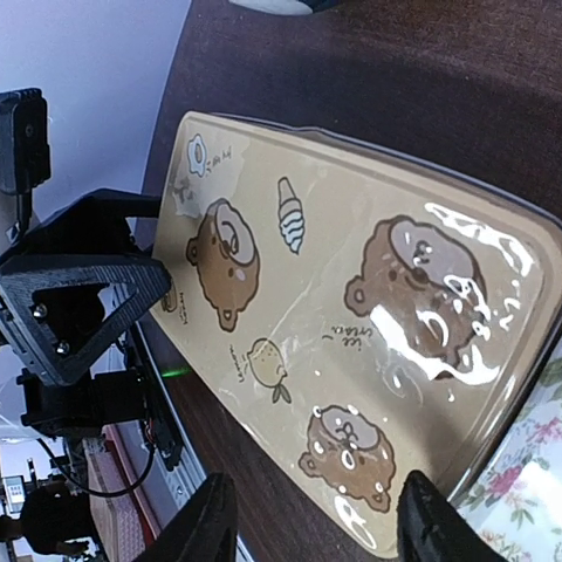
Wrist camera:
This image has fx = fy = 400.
You're trying to reach the lid at column 369, row 303. Move left or right?
Options: left | right
Answer: right
please estimate depth for the lid at column 369, row 303
Options: 47 millimeters | 71 millimeters | 30 millimeters | 109 millimeters
Answer: 109 millimeters
how far up or down should you move the gripper, in its own frame, to line up on the lid at column 369, row 303?
Options: 37 millimeters up | 37 millimeters down
Answer: 37 millimeters up
